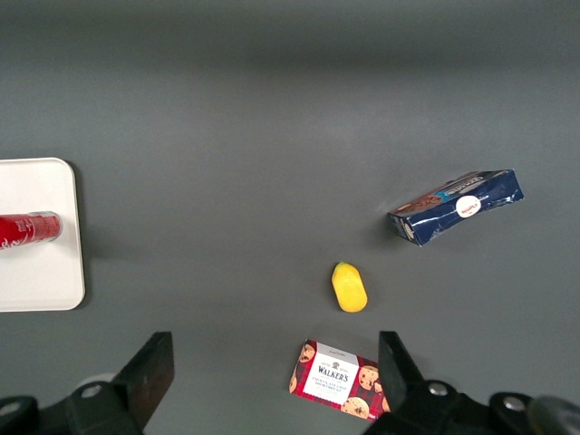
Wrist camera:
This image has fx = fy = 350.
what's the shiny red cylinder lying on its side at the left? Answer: it's a soda can.
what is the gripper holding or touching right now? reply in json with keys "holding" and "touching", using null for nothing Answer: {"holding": null, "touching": null}
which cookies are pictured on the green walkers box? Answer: chocolate chip, but the box is red
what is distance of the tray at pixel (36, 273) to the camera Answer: 24 inches
